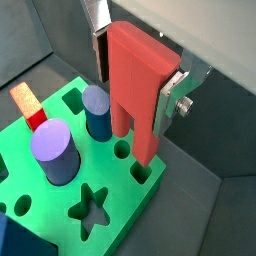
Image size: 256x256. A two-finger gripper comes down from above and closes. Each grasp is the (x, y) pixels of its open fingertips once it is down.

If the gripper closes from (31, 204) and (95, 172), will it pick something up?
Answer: No

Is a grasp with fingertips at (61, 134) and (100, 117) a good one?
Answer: No

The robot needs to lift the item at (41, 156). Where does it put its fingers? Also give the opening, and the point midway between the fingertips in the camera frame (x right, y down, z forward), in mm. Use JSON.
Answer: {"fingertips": [[33, 174], [81, 137]], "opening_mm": 72, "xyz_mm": [-94, 29, 220]}

